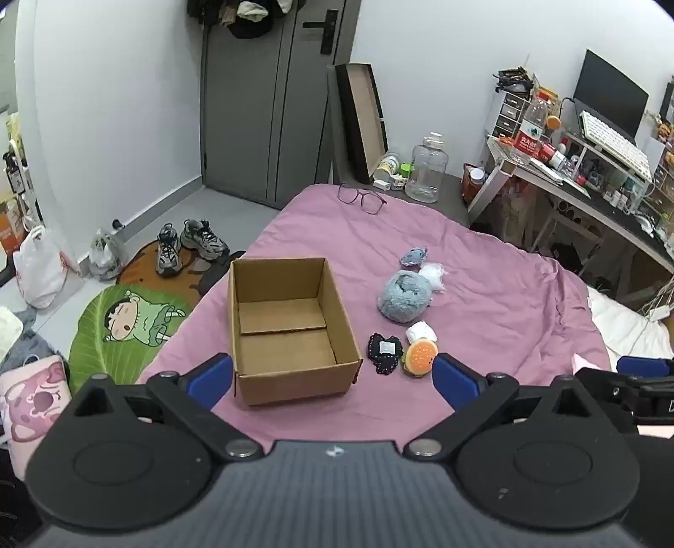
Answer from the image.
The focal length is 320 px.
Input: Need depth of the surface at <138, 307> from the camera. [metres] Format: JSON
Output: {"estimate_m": 1.02}
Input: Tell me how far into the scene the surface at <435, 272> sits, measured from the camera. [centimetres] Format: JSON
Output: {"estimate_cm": 63}
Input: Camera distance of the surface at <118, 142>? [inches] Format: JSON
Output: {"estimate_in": 40}
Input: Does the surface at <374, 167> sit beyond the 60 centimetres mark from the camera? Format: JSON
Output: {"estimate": true}
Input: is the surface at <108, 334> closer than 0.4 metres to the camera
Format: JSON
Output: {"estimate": false}
